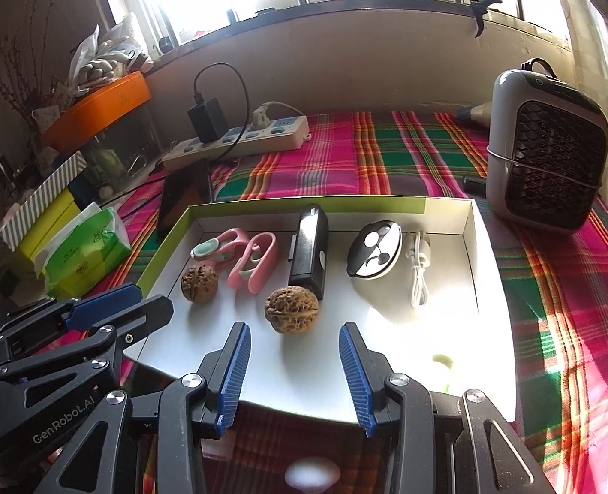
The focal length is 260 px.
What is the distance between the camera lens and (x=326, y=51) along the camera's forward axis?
37.3 cm

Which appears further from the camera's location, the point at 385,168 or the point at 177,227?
the point at 385,168

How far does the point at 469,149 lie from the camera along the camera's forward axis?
28.3cm

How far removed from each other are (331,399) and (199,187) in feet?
0.931

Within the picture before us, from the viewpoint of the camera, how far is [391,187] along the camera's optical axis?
245mm

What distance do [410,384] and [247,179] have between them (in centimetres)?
29.0

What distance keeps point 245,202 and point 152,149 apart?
1.503ft

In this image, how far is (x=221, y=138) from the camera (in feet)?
1.274

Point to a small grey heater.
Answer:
[547,147]

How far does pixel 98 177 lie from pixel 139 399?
557 millimetres

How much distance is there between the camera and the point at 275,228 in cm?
22.3

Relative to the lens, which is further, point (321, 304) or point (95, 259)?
point (95, 259)

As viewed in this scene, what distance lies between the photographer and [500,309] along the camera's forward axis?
0.108 metres

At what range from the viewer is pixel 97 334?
88mm

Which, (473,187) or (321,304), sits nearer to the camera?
(321,304)

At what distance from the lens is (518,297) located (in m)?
0.138

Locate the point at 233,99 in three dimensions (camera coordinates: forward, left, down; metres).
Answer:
(0.463, 0.139, -0.302)

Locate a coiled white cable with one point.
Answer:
(419, 267)

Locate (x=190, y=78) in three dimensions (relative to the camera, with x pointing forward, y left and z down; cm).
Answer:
(43.3, 23.1, -35.9)
